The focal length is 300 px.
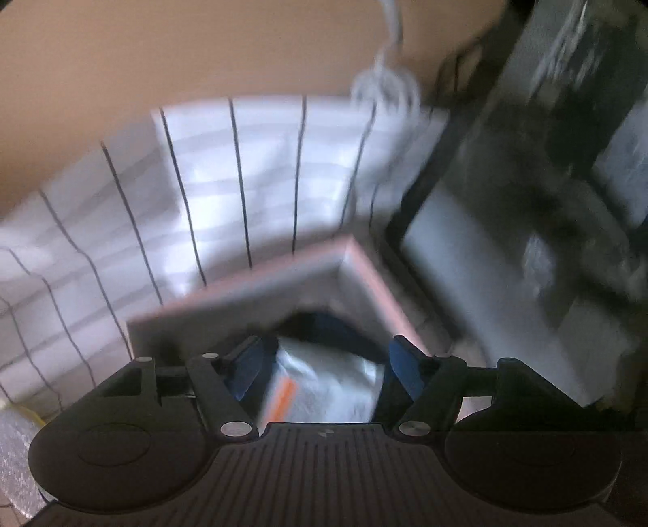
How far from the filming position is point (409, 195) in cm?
27.0

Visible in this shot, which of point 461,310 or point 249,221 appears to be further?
point 461,310

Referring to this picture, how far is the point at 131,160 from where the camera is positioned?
15.2 cm

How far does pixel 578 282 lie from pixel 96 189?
1.049 ft

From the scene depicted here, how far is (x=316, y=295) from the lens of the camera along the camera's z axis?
276 millimetres

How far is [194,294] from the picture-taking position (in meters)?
0.193

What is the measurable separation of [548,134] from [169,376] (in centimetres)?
23.7

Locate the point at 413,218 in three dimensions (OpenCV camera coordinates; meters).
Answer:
(0.084, -0.047, 0.277)

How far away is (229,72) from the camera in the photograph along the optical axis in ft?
0.500

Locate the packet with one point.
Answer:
(324,389)

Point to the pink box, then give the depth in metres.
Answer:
(357, 260), 0.256 metres

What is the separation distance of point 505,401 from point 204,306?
0.188 metres

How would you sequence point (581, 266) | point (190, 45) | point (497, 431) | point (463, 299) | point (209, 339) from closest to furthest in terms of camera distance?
point (497, 431) → point (190, 45) → point (581, 266) → point (209, 339) → point (463, 299)

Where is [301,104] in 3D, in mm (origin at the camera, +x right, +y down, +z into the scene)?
(-15, -103, 172)

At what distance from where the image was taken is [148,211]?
18.4 cm

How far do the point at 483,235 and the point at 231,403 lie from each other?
22.2 centimetres

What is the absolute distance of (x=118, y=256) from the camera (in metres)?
0.194

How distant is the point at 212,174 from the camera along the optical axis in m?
0.198

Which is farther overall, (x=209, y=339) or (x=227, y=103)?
(x=209, y=339)
